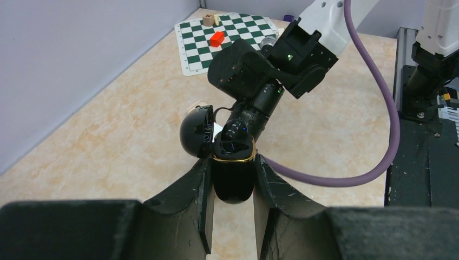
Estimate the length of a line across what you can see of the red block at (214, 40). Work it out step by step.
True size ≈ 5.5 cm
Opposite edges: (210, 45), (223, 33)
Apparent size = √((223 − 210)² + (45 − 33)²) = 18 px
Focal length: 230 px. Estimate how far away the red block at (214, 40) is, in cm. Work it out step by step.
Distance = focal length × true size ÷ apparent size = 230 × 5.5 ÷ 18 = 70.3 cm
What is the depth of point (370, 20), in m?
0.762
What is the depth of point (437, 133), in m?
0.469
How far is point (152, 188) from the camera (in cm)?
44.3
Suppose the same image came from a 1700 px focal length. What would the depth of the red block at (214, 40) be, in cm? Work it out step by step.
Distance = focal length × true size ÷ apparent size = 1700 × 5.5 ÷ 18 = 519.4 cm
